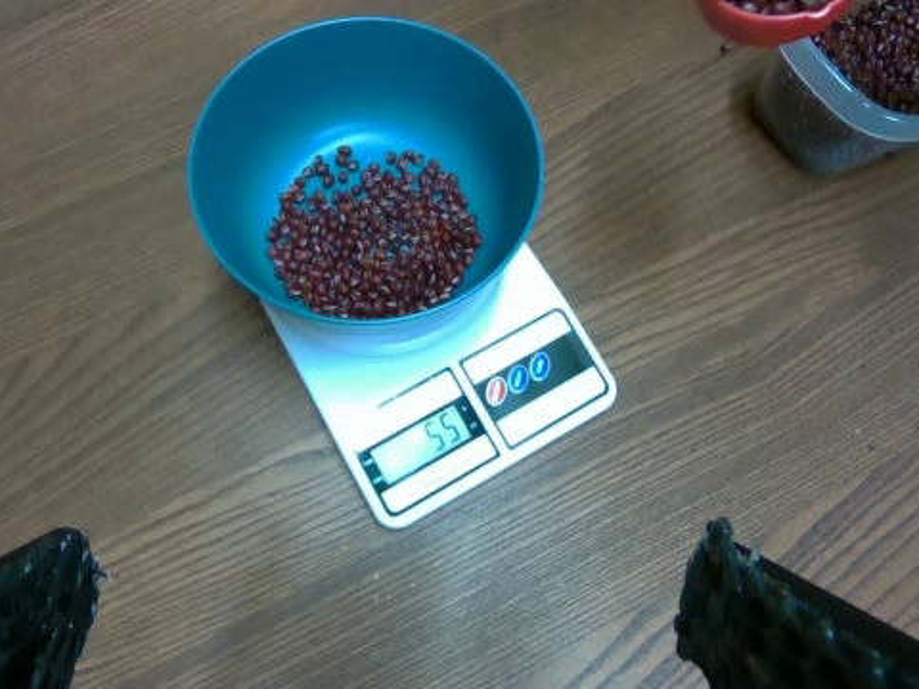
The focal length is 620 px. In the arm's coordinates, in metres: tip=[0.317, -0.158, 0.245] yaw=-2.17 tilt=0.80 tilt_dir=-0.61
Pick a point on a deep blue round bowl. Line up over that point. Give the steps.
Deep blue round bowl: pixel (378, 85)
Spot straight below the gripper: (392, 569)
Gap right in the picture ≈ -0.011 m
Gap up in the picture ≈ 0.255 m
Picture right, in the arm's axes = (cos(yaw), sin(yaw)) = (cos(-2.17), sin(-2.17)) = (-0.564, -0.826)
Picture up, in the arm's axes = (-sin(yaw), cos(yaw)) = (0.826, -0.564)
Move = gap right × picture right + gap up × picture up = -0.011 × (-0.564, -0.826) + 0.255 × (0.826, -0.564) = (0.217, -0.135) m
New position = tip + move = (0.317, -0.158) + (0.217, -0.135) = (0.534, -0.293) m
Distance to move = √(0.217² + (-0.135)²) = 0.256 m
Already lined up (within 0.02 m)? 0.256 ≥ 0.02, so no
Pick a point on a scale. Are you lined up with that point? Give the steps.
Scale: pixel (448, 391)
Spot straight below the gripper: (392, 569)
Gap right in the picture ≈ 0.030 m
Gap up in the picture ≈ 0.093 m
Picture right, in the arm's axes = (cos(yaw), sin(yaw)) = (cos(-2.17), sin(-2.17)) = (-0.564, -0.826)
Picture up, in the arm's axes = (-sin(yaw), cos(yaw)) = (0.826, -0.564)
Move = gap right × picture right + gap up × picture up = 0.030 × (-0.564, -0.826) + 0.093 × (0.826, -0.564) = (0.060, -0.077) m
New position = tip + move = (0.317, -0.158) + (0.060, -0.077) = (0.377, -0.235) m
Distance to move = √(0.060² + (-0.077)²) = 0.098 m
Lined up (within 0.02 m)? 0.098 ≥ 0.02, so no
